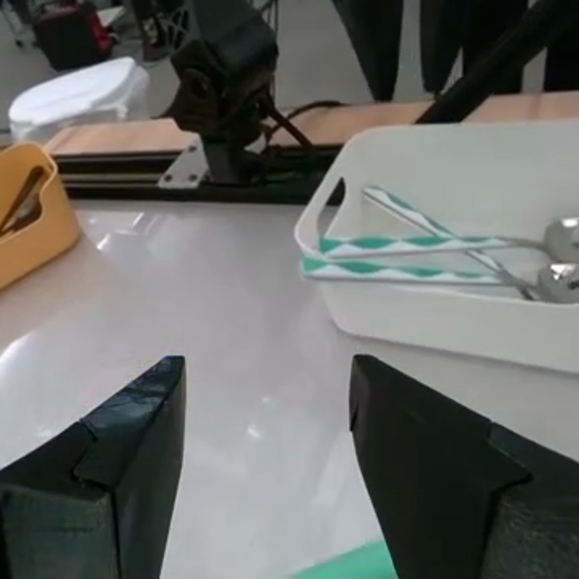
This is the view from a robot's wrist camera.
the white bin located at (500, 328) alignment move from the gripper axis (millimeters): right: 146, down: 60
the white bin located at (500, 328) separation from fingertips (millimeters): 228
